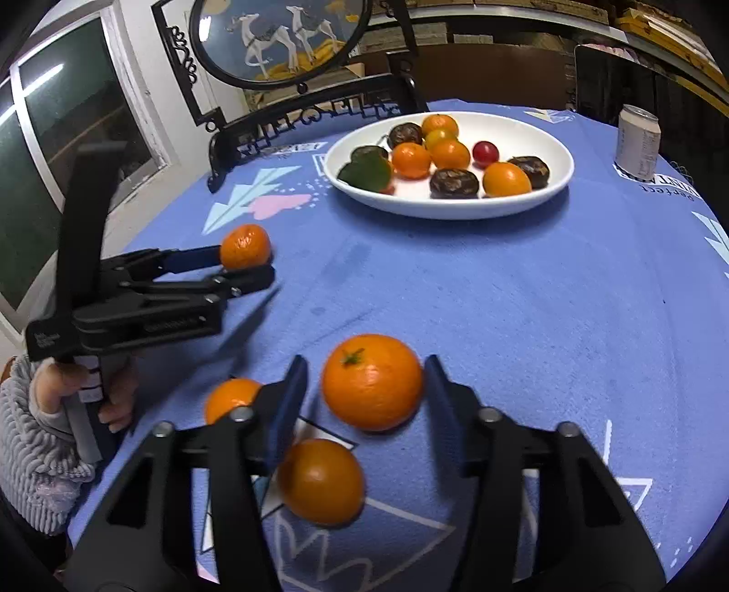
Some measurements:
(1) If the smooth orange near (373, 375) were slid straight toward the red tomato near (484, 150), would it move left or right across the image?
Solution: right
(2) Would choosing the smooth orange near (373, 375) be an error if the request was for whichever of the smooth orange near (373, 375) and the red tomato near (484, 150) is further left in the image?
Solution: no
